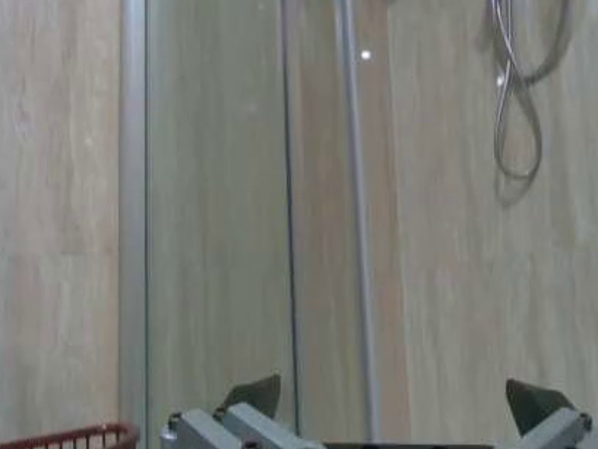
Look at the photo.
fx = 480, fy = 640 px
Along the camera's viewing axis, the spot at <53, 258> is 0.821 metres out.
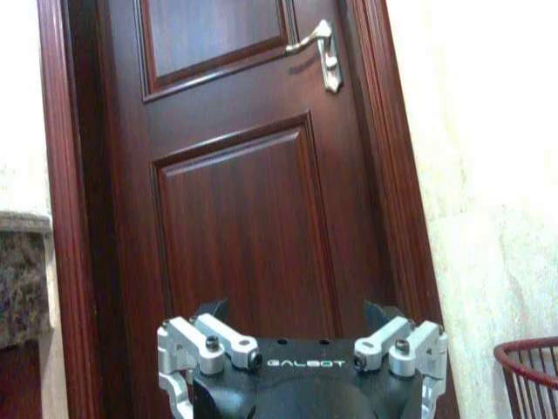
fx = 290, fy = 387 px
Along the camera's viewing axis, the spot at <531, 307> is 0.551 metres out.
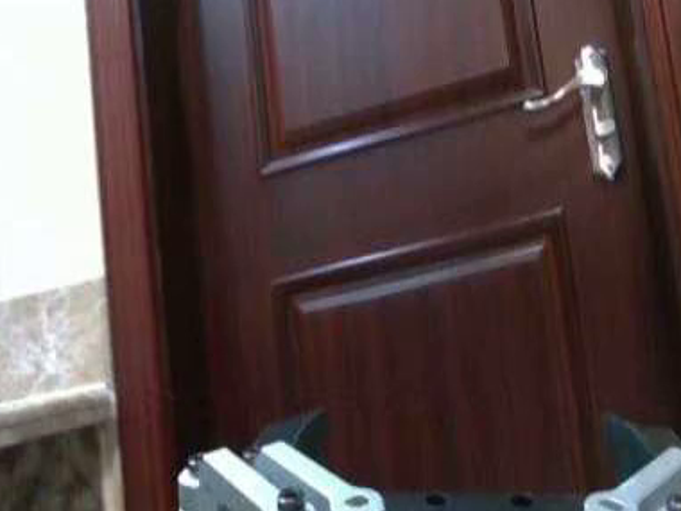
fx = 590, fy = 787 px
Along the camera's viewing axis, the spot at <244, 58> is 0.993 metres out.
